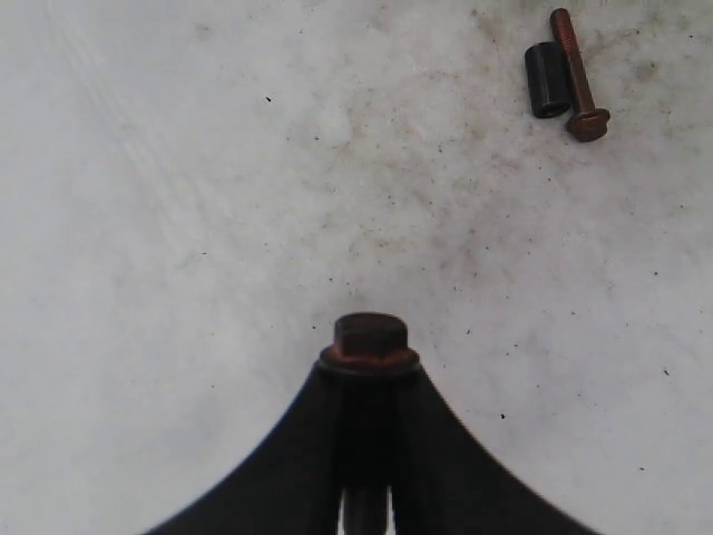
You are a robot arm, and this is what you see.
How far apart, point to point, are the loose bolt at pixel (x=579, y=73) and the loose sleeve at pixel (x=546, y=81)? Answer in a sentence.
The 3D distance between the loose bolt at pixel (x=579, y=73) and the loose sleeve at pixel (x=546, y=81) comes to 1.9 cm.
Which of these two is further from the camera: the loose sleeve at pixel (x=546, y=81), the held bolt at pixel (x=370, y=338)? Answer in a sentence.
Depth comparison of the loose sleeve at pixel (x=546, y=81) and the held bolt at pixel (x=370, y=338): the farther is the loose sleeve.
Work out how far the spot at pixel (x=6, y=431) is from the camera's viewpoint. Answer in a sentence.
The z-distance from the camera to the spot at pixel (x=6, y=431) is 24.8 cm.
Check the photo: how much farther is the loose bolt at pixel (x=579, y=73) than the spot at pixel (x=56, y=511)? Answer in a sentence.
With the spot at pixel (x=56, y=511) set to zero depth, the loose bolt at pixel (x=579, y=73) sits at 3.7 cm.
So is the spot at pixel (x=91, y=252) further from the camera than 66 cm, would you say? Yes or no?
no
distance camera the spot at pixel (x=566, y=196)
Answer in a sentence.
The range from the camera to the spot at pixel (x=566, y=196) is 27.4 cm.
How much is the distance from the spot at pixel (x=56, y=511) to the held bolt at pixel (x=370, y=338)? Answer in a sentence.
The segment joining the spot at pixel (x=56, y=511) and the held bolt at pixel (x=370, y=338) has a length of 21.4 cm.
